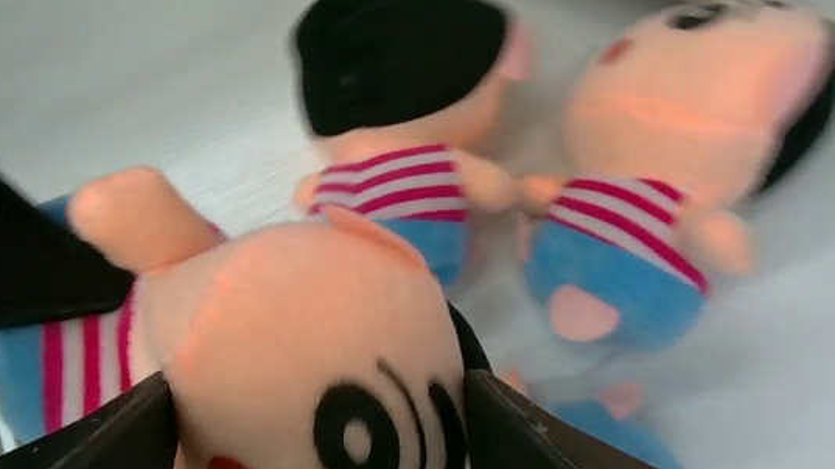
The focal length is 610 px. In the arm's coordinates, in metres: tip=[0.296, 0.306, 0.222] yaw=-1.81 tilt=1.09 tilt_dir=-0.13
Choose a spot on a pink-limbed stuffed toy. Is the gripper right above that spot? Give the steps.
Pink-limbed stuffed toy: at (300, 339)
Where the gripper would land: (322, 384)
Gap right in the picture ~ 0.000 m
Gap up in the picture ~ 0.008 m
Picture right, in the arm's axes = (cos(yaw), sin(yaw)) = (cos(-1.81), sin(-1.81)) = (-0.237, -0.972)
Picture up, in the arm's axes = (-sin(yaw), cos(yaw)) = (0.972, -0.237)
Move = gap right * picture right + gap up * picture up = 0.000 * (-0.237, -0.972) + 0.008 * (0.972, -0.237) = (0.008, -0.002) m
New position = tip + move = (0.296, 0.306) + (0.008, -0.002) = (0.304, 0.304) m
Distance to move = sqrt(0.008**2 + (-0.002)**2) = 0.008 m
Lined up (within 0.02 m)? 0.008 < 0.02, so yes
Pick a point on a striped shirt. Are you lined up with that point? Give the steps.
Striped shirt: at (633, 215)
Where the gripper would land: (322, 384)
Gap right in the picture ~ 0.111 m
Gap up in the picture ~ 0.081 m
Picture right, in the arm's axes = (cos(yaw), sin(yaw)) = (cos(-1.81), sin(-1.81)) = (-0.237, -0.972)
Picture up, in the arm's axes = (-sin(yaw), cos(yaw)) = (0.972, -0.237)
Move = gap right * picture right + gap up * picture up = 0.111 * (-0.237, -0.972) + 0.081 * (0.972, -0.237) = (0.052, -0.127) m
New position = tip + move = (0.296, 0.306) + (0.052, -0.127) = (0.348, 0.179) m
Distance to move = sqrt(0.052**2 + (-0.127)**2) = 0.137 m
Lined up (within 0.02 m)? 0.137 >= 0.02, so no
